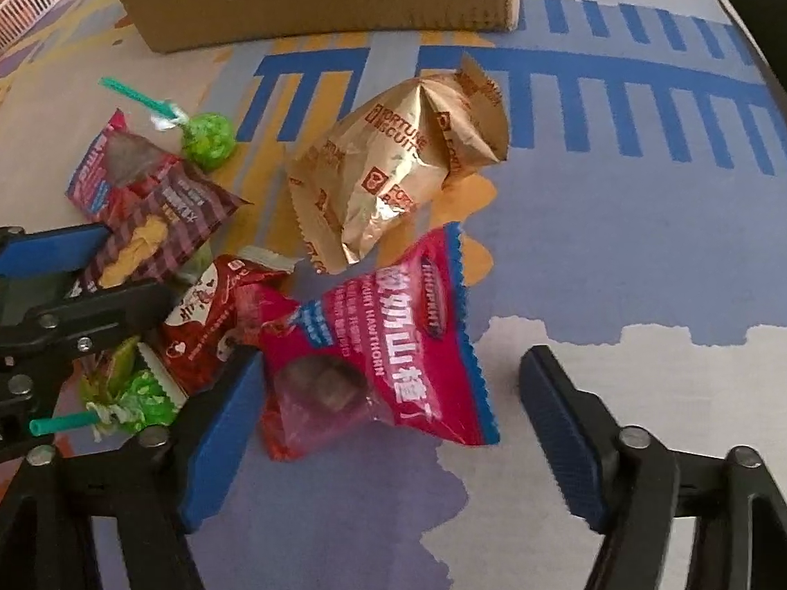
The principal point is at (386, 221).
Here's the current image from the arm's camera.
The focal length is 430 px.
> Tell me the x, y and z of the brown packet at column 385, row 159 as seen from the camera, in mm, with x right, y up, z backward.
-2, 21, -121
